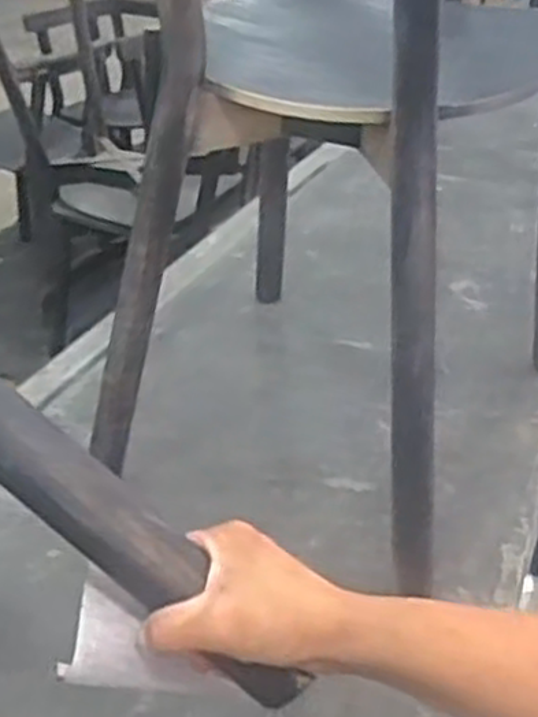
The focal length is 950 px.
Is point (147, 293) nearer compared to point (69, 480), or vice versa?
point (69, 480)

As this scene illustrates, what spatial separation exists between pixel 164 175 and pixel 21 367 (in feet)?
6.372

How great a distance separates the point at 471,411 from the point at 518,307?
299mm

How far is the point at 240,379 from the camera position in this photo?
4.198 feet

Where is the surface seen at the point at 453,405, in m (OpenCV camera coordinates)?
(0.239, 0.059, 1.234)

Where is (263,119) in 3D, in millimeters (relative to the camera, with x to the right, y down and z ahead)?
(-6, -227, 881)

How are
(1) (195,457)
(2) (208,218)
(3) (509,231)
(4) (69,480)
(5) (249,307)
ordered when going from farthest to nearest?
(2) (208,218) → (3) (509,231) → (5) (249,307) → (1) (195,457) → (4) (69,480)

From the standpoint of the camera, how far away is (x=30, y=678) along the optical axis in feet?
2.852

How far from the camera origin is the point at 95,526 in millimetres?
497

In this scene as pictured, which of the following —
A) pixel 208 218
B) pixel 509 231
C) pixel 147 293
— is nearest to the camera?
pixel 147 293

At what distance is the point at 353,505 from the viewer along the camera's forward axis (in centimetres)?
106.1

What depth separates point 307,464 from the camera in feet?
3.652

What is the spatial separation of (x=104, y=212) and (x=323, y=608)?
2.045 meters

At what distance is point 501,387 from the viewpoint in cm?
127.0

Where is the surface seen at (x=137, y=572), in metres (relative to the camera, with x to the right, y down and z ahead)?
(-0.065, 0.106, 0.501)

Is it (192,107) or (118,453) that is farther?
(118,453)

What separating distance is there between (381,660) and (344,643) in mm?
19

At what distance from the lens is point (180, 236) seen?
2288 millimetres

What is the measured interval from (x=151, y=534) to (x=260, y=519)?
1.806 feet

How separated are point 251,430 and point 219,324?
271mm

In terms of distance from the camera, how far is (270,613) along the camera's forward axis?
1.595 feet

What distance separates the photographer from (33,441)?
1.623 feet
